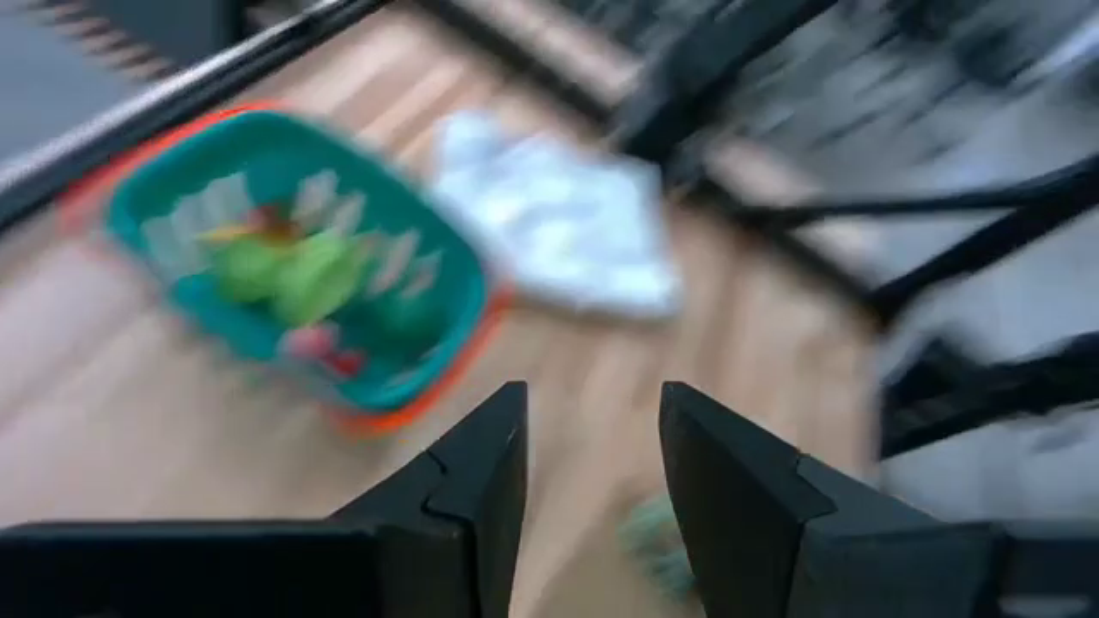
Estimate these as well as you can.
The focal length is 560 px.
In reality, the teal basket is 0.226 metres wide.
